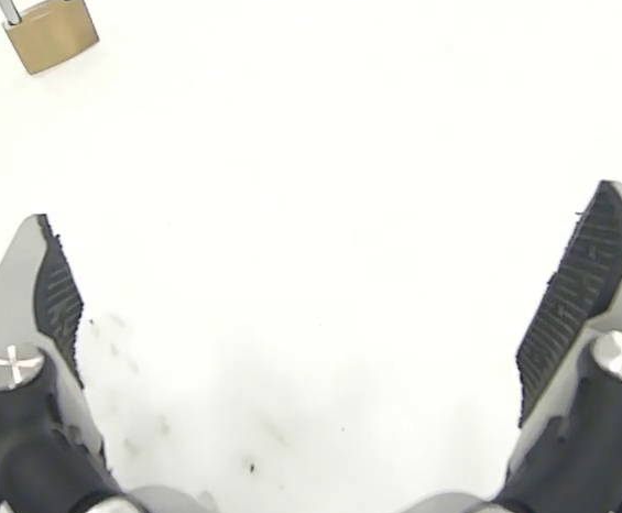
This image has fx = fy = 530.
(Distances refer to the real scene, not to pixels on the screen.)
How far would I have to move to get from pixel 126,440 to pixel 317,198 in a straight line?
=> The distance is about 12.7 cm.
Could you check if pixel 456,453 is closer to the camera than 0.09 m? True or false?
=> false
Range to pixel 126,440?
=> I'd estimate 19.3 cm.
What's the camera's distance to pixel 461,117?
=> The depth is 27.0 cm.
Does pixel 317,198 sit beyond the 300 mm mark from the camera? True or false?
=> false
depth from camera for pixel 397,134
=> It's 26.3 cm away.
